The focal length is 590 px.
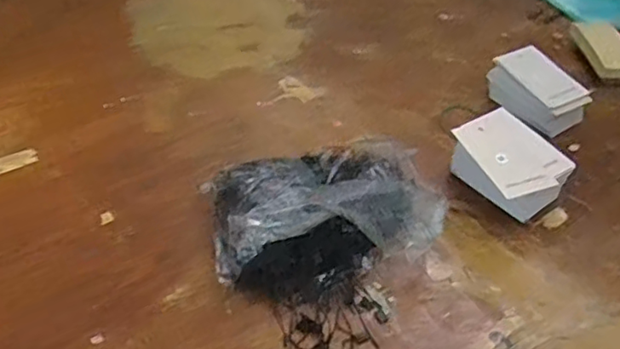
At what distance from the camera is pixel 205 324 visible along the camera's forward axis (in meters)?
0.410

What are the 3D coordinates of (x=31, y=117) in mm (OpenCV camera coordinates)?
(-266, -54, 562)

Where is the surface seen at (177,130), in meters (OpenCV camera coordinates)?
(-0.124, -0.041, 0.554)

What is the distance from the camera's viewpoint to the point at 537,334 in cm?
41.5

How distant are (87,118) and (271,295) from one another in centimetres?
27.0

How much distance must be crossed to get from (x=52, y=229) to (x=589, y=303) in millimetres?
417

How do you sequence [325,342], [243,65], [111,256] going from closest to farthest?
[325,342]
[111,256]
[243,65]

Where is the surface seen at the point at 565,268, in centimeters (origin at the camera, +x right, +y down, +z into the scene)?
(19.9, 7.4, 46.1)

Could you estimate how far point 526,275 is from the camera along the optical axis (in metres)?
0.453

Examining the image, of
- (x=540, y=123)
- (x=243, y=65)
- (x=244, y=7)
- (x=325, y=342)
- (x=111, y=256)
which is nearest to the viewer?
(x=325, y=342)

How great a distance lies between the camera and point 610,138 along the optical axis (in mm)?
578

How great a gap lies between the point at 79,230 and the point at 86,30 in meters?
0.297

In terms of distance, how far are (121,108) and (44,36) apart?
166 mm

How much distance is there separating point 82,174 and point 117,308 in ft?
0.478

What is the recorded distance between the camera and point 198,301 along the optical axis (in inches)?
16.58

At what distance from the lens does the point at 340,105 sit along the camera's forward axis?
23.49 inches

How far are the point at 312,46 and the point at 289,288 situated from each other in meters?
0.339

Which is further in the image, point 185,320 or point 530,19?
point 530,19

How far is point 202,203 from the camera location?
47.9cm

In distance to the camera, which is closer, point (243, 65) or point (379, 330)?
point (379, 330)

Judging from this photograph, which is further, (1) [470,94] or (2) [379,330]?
(1) [470,94]

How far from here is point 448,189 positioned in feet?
1.703

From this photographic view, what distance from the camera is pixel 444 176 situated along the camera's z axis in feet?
1.739
